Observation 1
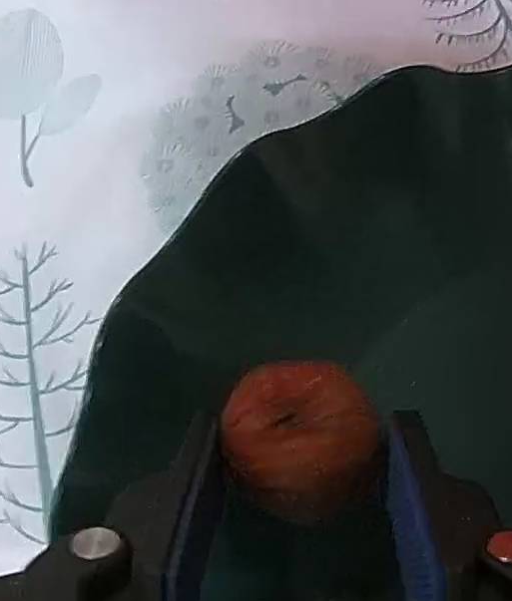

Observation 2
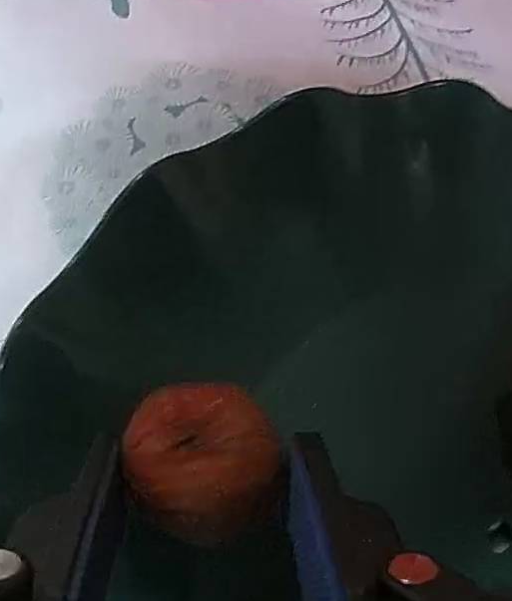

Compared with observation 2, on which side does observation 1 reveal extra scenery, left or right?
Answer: left
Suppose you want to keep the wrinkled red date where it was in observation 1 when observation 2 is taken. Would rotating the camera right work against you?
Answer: yes
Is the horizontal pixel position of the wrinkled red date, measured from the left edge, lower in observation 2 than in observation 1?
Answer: yes
